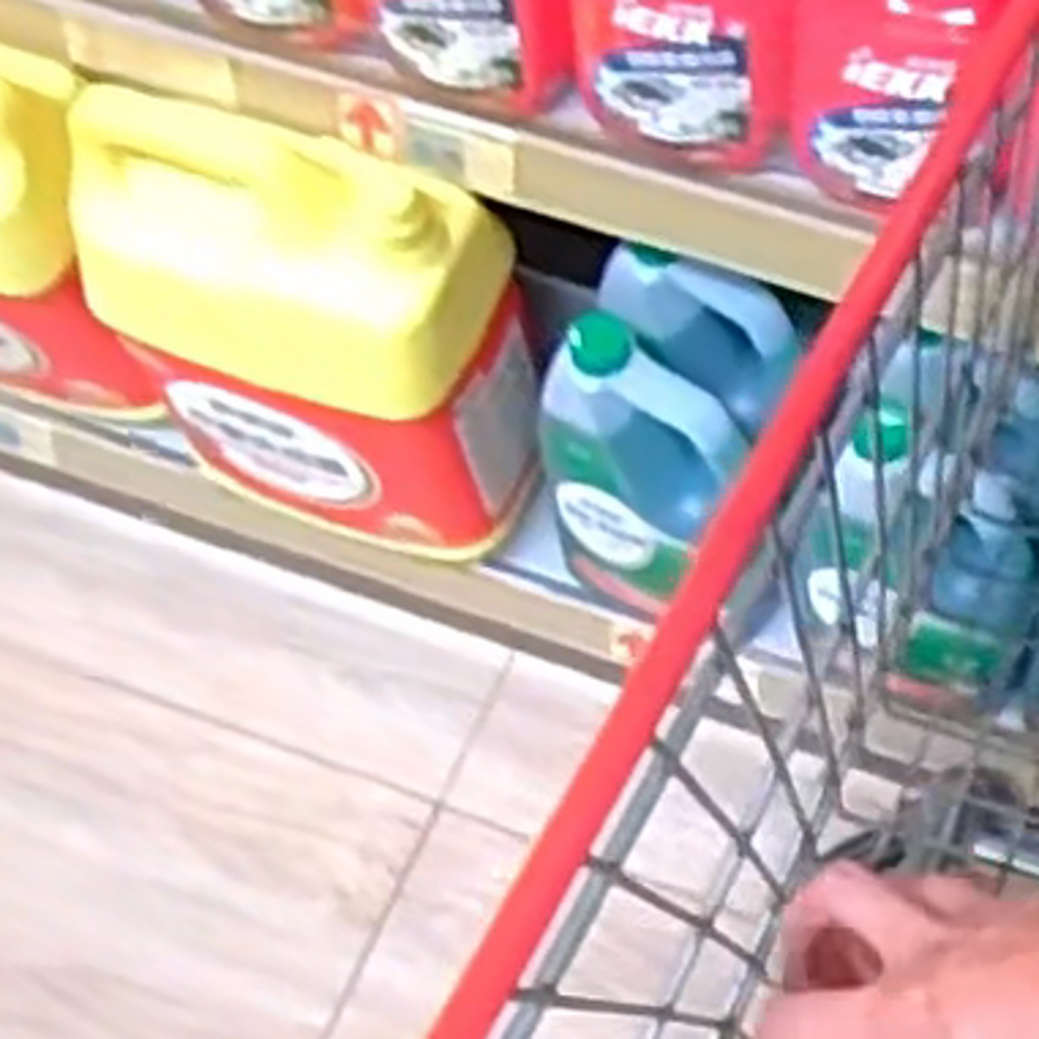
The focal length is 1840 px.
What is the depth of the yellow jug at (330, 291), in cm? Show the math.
Edges: (86, 86), (496, 548)
Actual size ≈ 37.0 cm
Size in pixels = √((496 − 86)² + (548 − 86)²) = 618 px
Distance = focal length × actual size / size in pixels = 1840 × 37.0 / 618 = 110.2 cm
